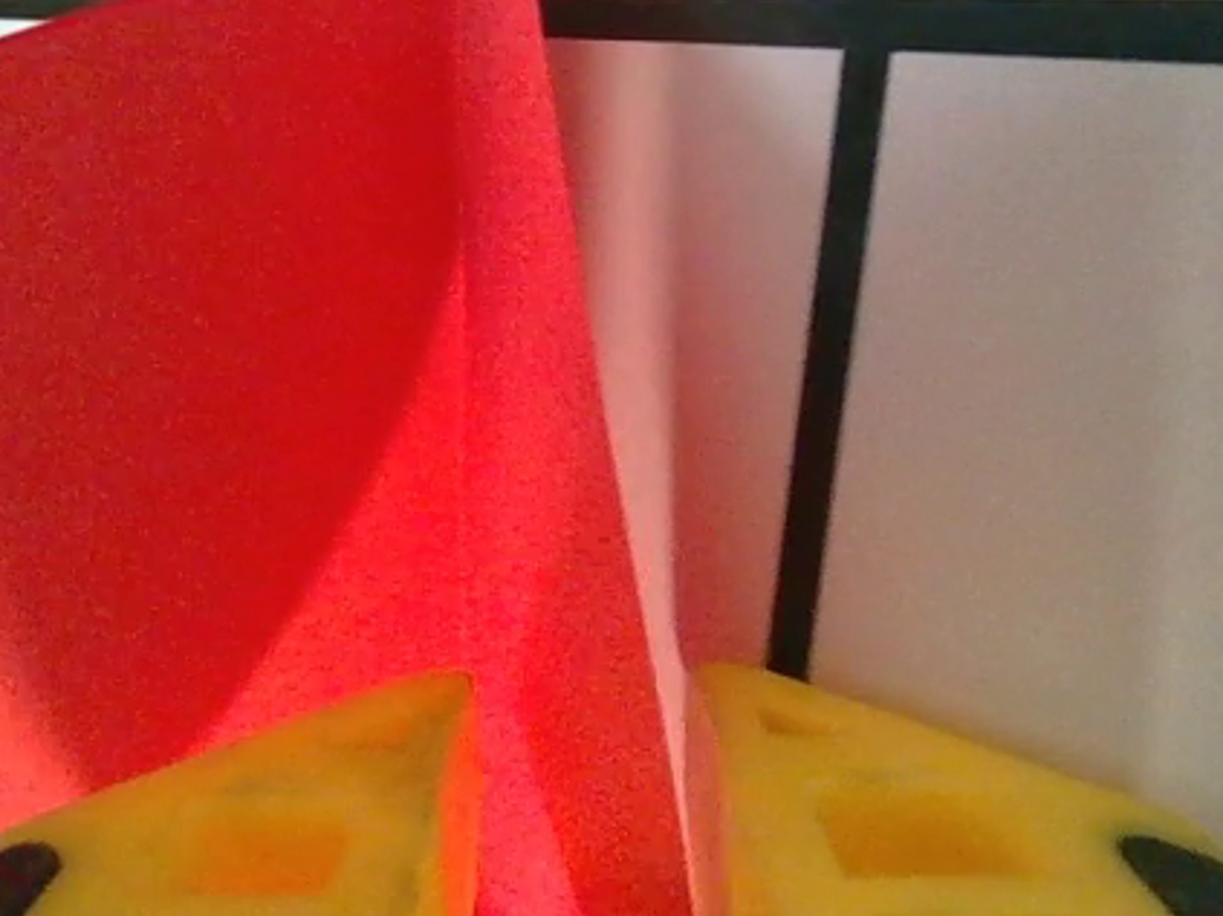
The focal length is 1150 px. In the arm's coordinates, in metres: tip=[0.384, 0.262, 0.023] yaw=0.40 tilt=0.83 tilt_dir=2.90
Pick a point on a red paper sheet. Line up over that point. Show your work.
Red paper sheet: at (299, 484)
Where the gripper would land: (576, 728)
Error right in the picture ≈ -0.032 m
Error up in the picture ≈ 0.018 m
Picture right, in the arm's axes = (cos(yaw), sin(yaw)) = (cos(0.40), sin(0.40)) = (0.921, 0.389)
Picture up, in the arm's axes = (-sin(yaw), cos(yaw)) = (-0.389, 0.921)
Move = error right × picture right + error up × picture up = -0.032 × (0.921, 0.389) + 0.018 × (-0.389, 0.921) = (-0.036, 0.004) m
Target = tip + move = (0.384, 0.262) + (-0.036, 0.004) = (0.348, 0.266) m
Length of the move = √((-0.036)² + 0.004²) = 0.036 m
Already lined up (within 0.02 m)? 0.036 ≥ 0.02, so no
